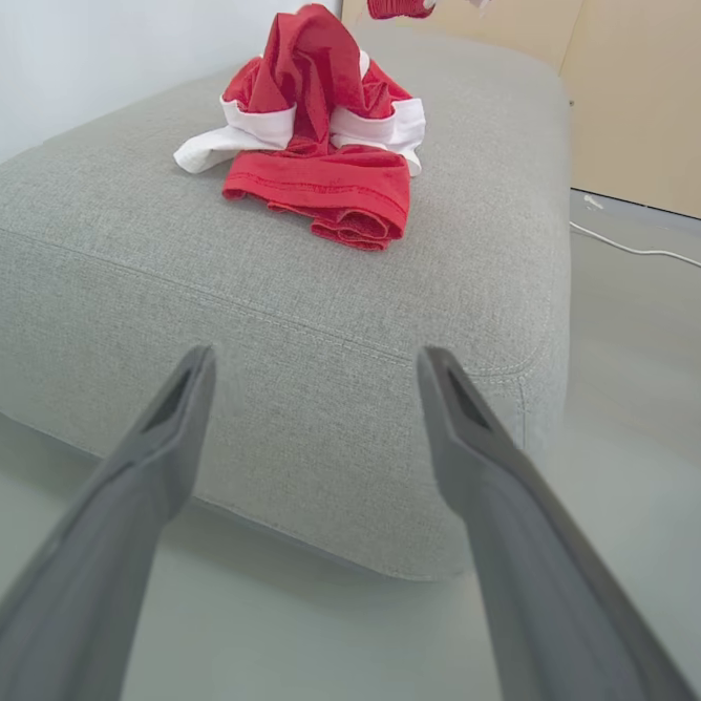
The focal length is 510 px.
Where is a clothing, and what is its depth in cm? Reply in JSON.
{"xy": [323, 132], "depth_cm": 41.6}
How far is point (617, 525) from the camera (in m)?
0.632
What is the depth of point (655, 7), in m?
1.107
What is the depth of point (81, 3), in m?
0.627
